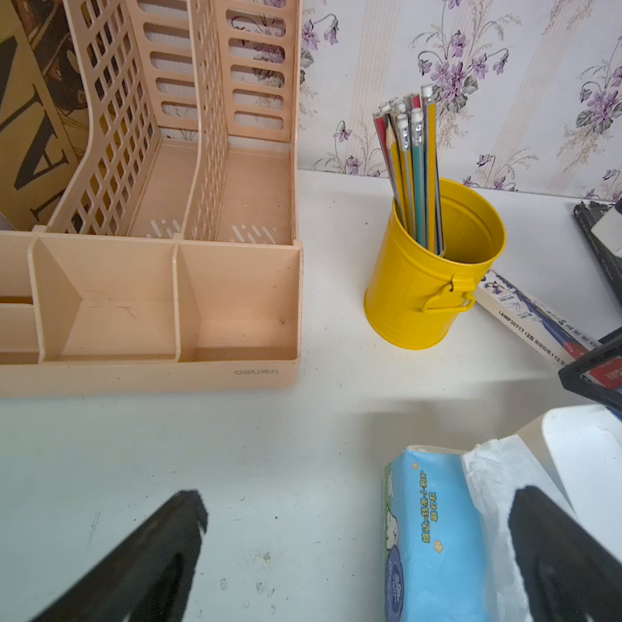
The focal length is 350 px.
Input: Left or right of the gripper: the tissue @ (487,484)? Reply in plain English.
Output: Easy: right.
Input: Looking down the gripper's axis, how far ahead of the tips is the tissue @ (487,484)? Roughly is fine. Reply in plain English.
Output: Roughly 7 cm ahead of the tips.
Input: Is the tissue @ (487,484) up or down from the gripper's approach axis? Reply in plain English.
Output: Move down.
